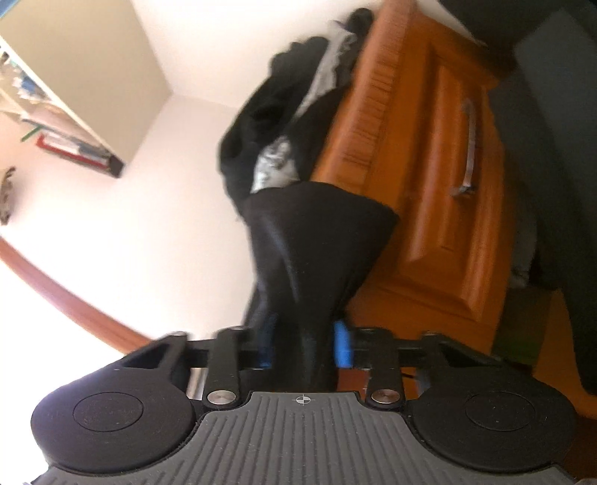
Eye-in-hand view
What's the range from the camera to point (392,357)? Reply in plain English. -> 7.3cm.
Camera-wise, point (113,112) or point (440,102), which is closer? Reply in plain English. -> Point (440,102) is closer.
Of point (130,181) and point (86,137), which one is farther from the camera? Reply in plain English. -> The more distant is point (130,181).
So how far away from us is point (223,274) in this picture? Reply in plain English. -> Roughly 57.3cm from the viewpoint.
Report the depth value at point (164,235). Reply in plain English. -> That's 57.4cm.
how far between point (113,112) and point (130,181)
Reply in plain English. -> Roughly 18.5cm.
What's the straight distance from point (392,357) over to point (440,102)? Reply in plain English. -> About 21.1cm apart.
